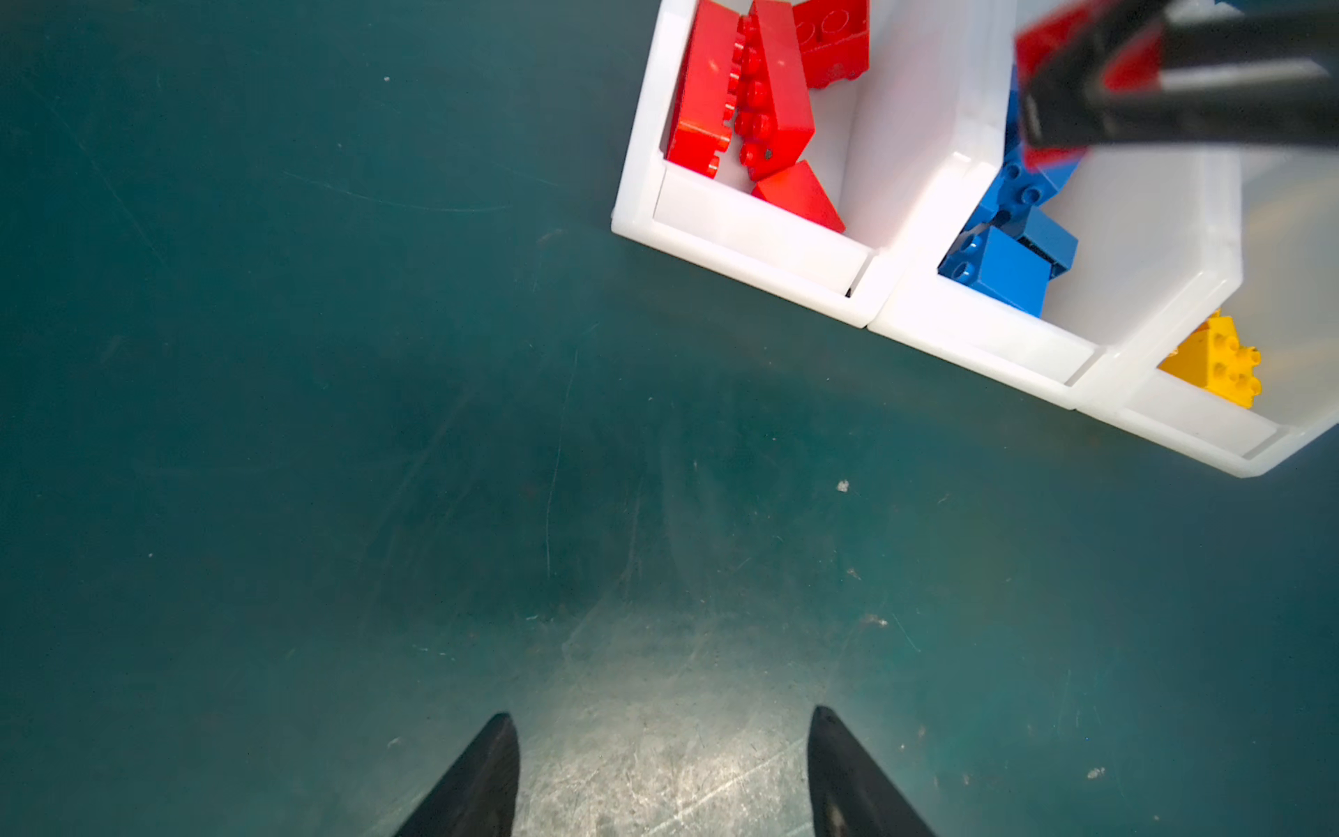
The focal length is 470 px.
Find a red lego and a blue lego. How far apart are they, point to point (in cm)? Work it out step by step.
Red lego: at (708, 77), depth ~ 19.6 cm
Blue lego: at (1039, 234), depth ~ 22.7 cm
Gap in the image plane ~ 17.1 cm
Depth gap = 22.7 - 19.6 = 3.1 cm
Total distance = sqrt(gap in the image plane**2 + depth gap**2) = sqrt(17.1**2 + 3.1**2) = 17.4 cm
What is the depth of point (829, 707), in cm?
20.5
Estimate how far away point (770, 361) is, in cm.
22.4
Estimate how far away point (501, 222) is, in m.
0.206
